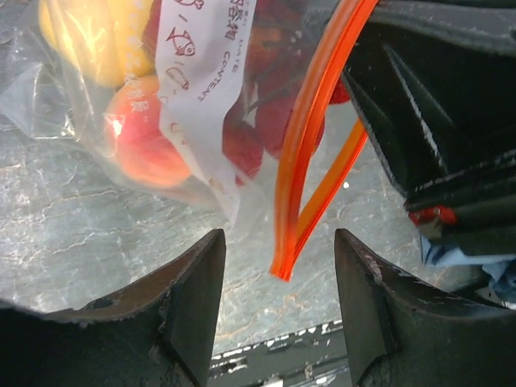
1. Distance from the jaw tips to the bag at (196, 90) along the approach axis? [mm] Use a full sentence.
Ignoring sideways offset, the bag at (196, 90) is ahead of the fingertips along the gripper's axis by 40 millimetres.
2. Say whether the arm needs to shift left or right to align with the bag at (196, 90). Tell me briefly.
The bag at (196, 90) lies to the gripper's left.
